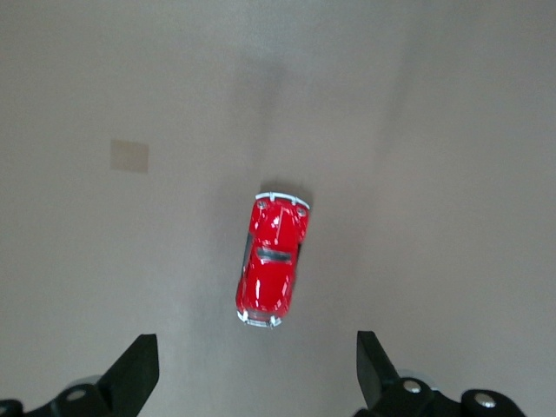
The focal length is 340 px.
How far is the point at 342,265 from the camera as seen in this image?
29.4cm

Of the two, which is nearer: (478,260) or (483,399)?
(483,399)

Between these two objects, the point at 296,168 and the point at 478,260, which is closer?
the point at 296,168

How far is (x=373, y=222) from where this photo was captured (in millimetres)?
284

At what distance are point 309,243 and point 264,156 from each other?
0.083 metres

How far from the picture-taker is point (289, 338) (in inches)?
12.30

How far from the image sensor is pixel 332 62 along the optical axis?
25.0cm

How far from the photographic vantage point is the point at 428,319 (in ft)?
1.021

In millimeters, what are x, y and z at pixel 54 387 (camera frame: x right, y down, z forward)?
(-216, 167, 318)

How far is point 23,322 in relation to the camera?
0.981ft

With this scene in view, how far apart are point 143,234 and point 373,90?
0.218m

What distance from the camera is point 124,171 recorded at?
26.7 centimetres

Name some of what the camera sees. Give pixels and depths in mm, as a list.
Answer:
- toy [273, 260]: 260 mm

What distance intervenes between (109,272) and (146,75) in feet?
0.545

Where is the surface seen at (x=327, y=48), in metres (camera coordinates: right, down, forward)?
(0.035, -0.121, 0.247)

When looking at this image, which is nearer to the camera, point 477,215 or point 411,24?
point 411,24

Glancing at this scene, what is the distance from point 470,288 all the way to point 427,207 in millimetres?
91

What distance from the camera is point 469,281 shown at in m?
0.302
